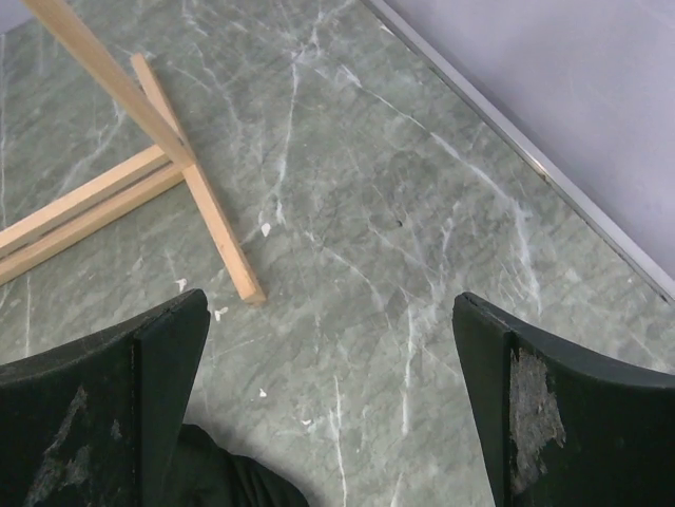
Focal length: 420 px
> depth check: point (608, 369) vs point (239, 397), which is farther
Point (239, 397)
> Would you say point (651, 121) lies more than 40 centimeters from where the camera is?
No
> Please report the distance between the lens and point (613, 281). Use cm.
28.1 centimeters
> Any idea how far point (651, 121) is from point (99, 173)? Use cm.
42.8 centimeters
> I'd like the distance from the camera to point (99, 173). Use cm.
36.9 centimeters
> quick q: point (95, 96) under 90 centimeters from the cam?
Yes
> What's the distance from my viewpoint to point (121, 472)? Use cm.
9.2 centimeters
